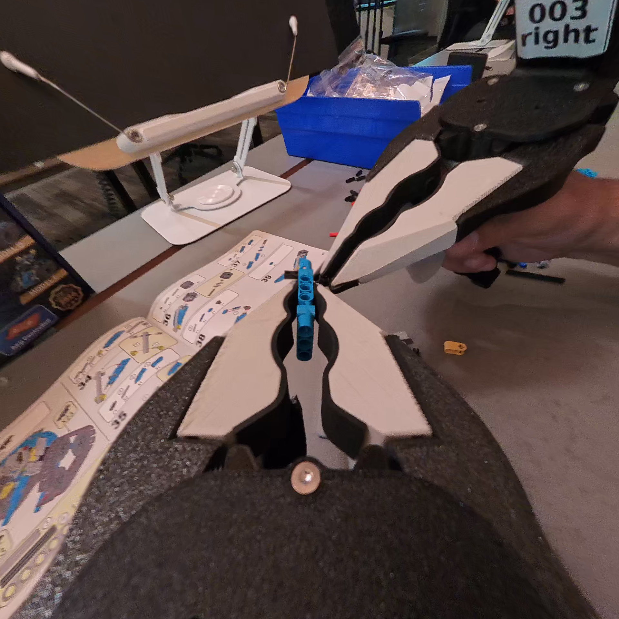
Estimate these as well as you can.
**Point x=336, y=381 and point x=558, y=492: which of them is farther from the lens?**
point x=558, y=492

**Check whether the distance from the camera to point x=171, y=133 exceeds 0.2 metres. Return a boolean.**
true

**Depth reading at point x=598, y=319 in metres?**
0.220

**camera to point x=108, y=37 distance pls
(in metres)**
0.239

**What's the distance between point x=171, y=133 and point x=337, y=264 in metres?**
0.263

**Estimate the camera's range to point x=529, y=100. (in metres)**
0.131

**Less than 0.075 metres between the lens and point x=337, y=264? Return a boolean.**
false

**In three-dimensional space, how far apart are point x=336, y=381 and point x=108, y=37 in metres?**
0.371

